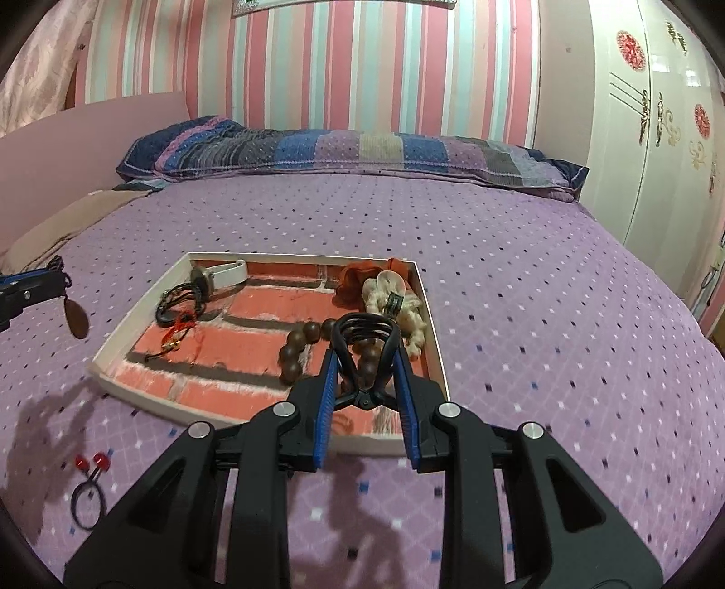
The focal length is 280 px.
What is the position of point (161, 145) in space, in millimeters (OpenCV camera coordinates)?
(-1051, -748, 1044)

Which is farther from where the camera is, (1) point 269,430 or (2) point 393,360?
(2) point 393,360

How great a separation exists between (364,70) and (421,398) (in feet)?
5.64

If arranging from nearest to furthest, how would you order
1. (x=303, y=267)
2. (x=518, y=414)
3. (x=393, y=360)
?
1. (x=393, y=360)
2. (x=518, y=414)
3. (x=303, y=267)

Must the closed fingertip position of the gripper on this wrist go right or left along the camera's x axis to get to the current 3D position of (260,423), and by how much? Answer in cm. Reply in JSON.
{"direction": "left", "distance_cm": 2.9}

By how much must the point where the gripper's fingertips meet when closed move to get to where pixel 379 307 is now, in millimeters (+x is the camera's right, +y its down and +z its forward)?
(16, -18, 144)

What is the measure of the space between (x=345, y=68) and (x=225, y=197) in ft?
3.80

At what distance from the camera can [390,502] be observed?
149mm

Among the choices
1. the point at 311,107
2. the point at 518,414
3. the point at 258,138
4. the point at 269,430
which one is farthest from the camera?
the point at 311,107

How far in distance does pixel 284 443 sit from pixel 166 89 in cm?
224.2

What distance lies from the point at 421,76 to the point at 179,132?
1.38 m

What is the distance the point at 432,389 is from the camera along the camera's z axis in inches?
3.43

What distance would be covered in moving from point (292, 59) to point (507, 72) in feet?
4.18

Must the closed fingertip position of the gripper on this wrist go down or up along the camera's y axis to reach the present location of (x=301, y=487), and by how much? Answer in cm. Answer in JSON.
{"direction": "down", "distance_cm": 10.1}

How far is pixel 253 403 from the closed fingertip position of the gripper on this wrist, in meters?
0.14

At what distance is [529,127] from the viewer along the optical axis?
4.148 ft

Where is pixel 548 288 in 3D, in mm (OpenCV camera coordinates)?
(294, 1, 373)

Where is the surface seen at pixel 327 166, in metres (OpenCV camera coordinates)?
(-0.124, -0.441, 0.949)

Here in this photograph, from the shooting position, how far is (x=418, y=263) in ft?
1.39

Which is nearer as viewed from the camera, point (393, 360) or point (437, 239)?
point (393, 360)

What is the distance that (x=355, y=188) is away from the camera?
0.79 m

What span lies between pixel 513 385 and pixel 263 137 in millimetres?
1327

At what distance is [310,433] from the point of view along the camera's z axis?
68mm

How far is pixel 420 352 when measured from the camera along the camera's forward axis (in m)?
0.26

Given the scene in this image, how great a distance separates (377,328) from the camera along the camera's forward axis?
13.1 cm

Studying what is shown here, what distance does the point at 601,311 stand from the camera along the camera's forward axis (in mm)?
321

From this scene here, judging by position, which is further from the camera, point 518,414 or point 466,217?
point 466,217
